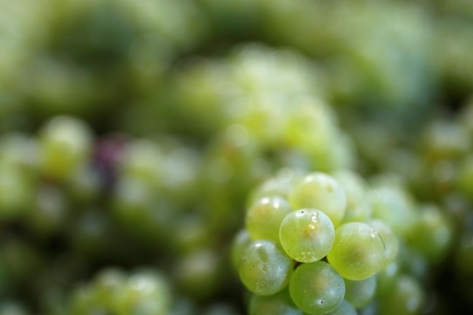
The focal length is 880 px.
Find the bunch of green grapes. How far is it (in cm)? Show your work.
Pixel: (335, 256)
Edge pixels: (238, 273), (449, 237)
Apparent span = sqrt((449 - 238)**2 + (273 - 237)**2) = 214 px
Actual span ~ 4.8 cm
Depth = focal length * actual span / apparent span = 880 * 4.8 / 214 = 19.7 cm
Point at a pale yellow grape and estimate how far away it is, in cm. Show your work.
Pixel: (357, 251)
Edge pixels: (351, 222), (362, 279)
Apparent span = sqrt((362 - 351)**2 + (279 - 222)**2) = 58 px
Actual span ~ 1.2 cm
Depth = focal length * actual span / apparent span = 880 * 1.2 / 58 = 18.2 cm
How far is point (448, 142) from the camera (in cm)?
24.3
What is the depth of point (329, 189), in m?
0.197
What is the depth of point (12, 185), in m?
0.249
